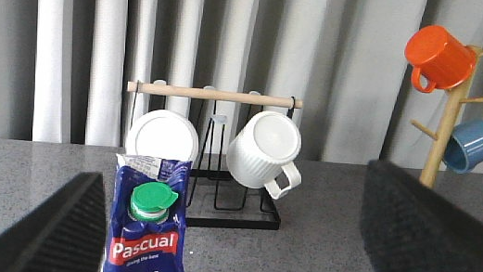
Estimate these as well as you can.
Out of the cup and the green cap seen at (152,199), which is larger in reality? Answer in JSON.
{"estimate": "cup"}
Which way along the image's horizontal axis does the green cap seen at (152,199) need to go to meet the handle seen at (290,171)? Reply with left or right. Answer in JSON.
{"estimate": "right"}
Imagine sliding the cup seen at (263,150) to where the handle seen at (290,171) is: how far left/right, up/down and forward/back does it go, by the camera's axes? (in m) Positive means right and down and forward. Answer in JSON.
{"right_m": 0.035, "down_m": 0.027, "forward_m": 0.005}
Depth relative to the camera, the cup vs the green cap seen at (152,199): closer or farther? Answer in JSON.
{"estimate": "farther"}
